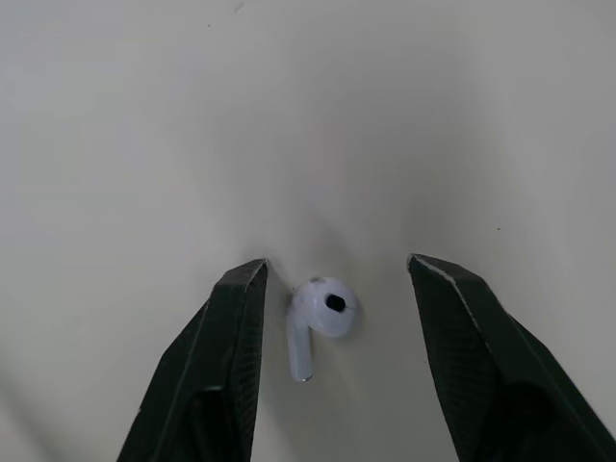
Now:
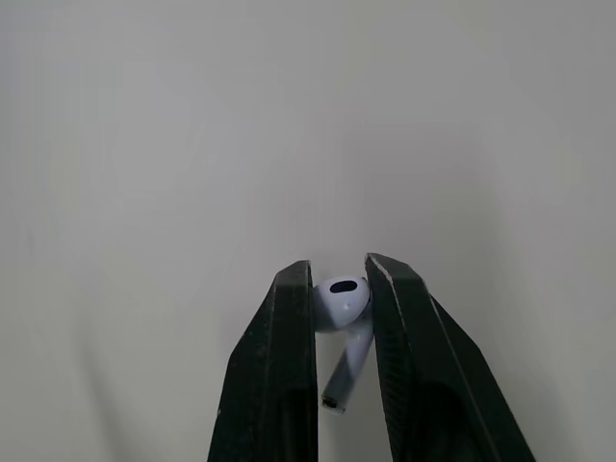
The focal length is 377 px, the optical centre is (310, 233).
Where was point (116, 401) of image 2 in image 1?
[0, 319]
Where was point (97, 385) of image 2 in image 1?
out of view
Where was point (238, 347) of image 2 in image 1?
on the gripper
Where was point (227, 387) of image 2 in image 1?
on the gripper
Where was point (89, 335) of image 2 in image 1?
out of view
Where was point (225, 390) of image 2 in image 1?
on the gripper
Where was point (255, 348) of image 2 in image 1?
on the gripper
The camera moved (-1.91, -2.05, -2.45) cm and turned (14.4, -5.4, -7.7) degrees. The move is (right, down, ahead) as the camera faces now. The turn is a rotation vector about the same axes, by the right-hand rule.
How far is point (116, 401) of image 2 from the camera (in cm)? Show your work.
In image 1: (0, 319)
Lens distortion: small
Without the rotation = (0, 319) rotated by (-14.4, 5.4, 7.7) degrees = (20, 374)
Disparity in x = 20 - 116 = -96 px
Pixels from centre = 20 - 310 = -290 px
Depth = (focal length × move right - pixels from centre × move ahead) / disparity = (377 × (-1.91) - (-290) × (-2.45)) / (-96) = (-720.07 - 710.5) / (-96) = -1430.57 / (-96) = 14.9 cm
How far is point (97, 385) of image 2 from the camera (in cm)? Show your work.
In image 1: out of view, so can't triangulate
Depth by eye ≈ 14.7 cm
